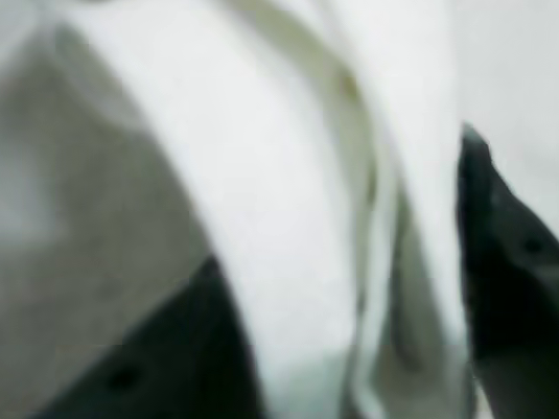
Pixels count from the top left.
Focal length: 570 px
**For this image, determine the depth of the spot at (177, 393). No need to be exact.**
65mm

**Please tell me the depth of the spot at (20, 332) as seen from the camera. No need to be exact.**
163mm

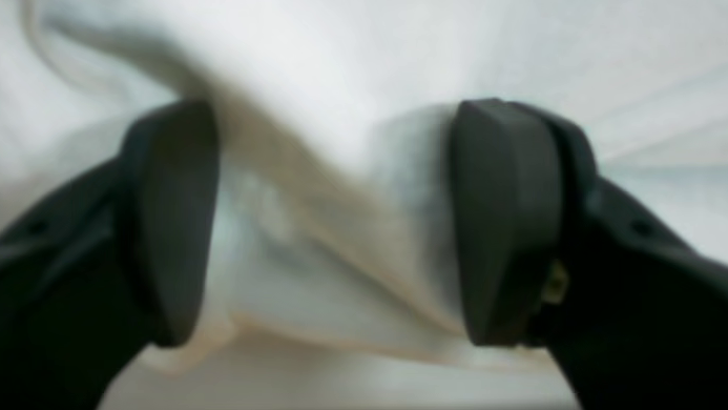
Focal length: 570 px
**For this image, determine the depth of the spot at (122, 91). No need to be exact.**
113mm

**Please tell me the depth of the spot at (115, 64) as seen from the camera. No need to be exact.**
111mm

